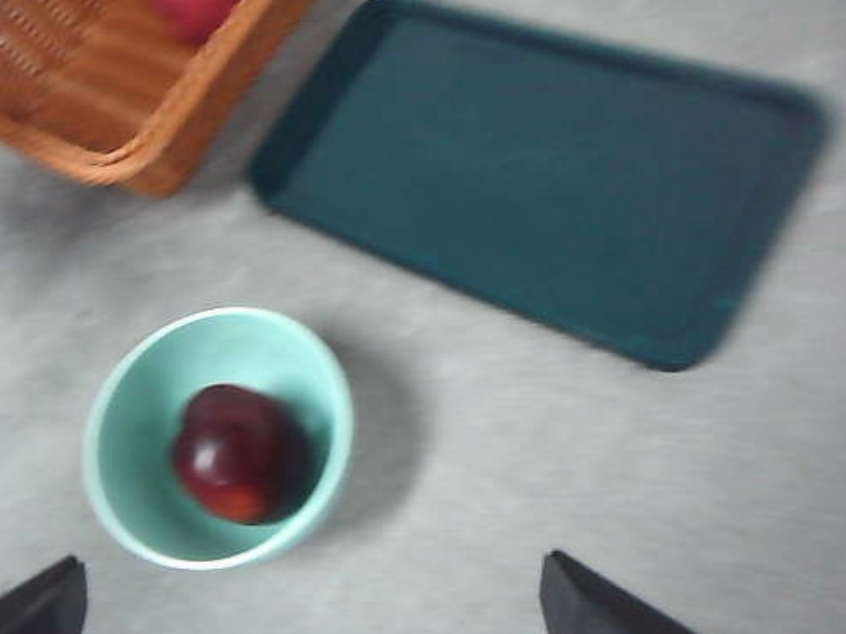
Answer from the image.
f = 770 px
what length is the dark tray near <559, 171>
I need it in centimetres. 27.2 centimetres.
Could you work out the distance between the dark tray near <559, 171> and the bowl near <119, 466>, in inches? 10.3 inches.
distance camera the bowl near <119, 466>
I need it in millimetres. 353 millimetres.
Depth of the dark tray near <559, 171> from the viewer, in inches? 15.6 inches.
